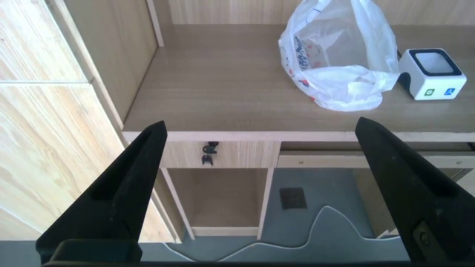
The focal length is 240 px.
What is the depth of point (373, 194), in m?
1.017
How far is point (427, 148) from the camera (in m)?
0.574
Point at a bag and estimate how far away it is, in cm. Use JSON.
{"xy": [337, 41], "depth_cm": 64.6}
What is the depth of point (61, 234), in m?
0.069
